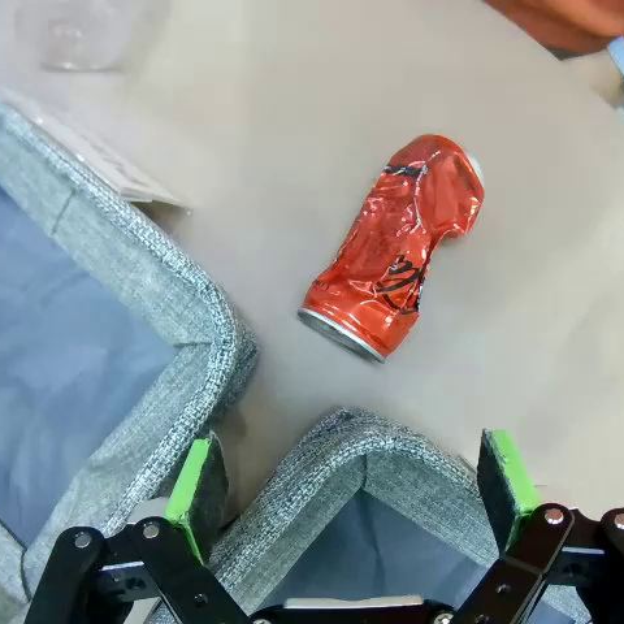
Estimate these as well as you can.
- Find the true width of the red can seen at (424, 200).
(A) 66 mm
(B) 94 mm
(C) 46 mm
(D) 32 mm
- C
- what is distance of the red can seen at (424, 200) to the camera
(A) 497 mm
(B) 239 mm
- B
